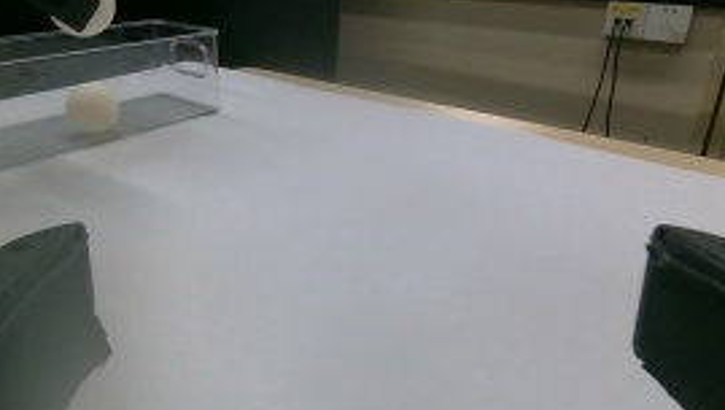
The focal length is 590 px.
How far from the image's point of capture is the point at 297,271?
282 millimetres

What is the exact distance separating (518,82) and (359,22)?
1.858 ft

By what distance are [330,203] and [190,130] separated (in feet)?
0.599

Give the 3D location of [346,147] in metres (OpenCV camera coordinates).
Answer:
(-0.013, -0.044, 0.445)

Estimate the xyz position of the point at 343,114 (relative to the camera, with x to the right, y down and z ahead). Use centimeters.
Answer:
(-1.8, -7.9, 51.7)

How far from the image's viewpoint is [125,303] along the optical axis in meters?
0.252

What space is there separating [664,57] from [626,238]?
1265 millimetres

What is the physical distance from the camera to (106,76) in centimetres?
42.3

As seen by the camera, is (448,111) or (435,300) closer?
(435,300)

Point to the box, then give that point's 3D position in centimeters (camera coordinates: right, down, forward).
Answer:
(9,98), at (-23.7, -7.2, 37.1)

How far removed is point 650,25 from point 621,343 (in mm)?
1333

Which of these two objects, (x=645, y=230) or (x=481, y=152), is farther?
(x=481, y=152)

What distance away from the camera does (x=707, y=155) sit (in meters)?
1.412

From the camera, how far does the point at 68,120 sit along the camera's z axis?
409mm

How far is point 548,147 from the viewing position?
1.484 feet

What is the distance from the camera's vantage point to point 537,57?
62.00 inches

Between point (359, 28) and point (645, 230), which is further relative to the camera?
point (359, 28)

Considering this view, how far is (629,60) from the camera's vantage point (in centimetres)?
145.0

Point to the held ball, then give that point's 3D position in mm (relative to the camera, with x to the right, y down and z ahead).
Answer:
(103, 6), at (-155, -118, 336)
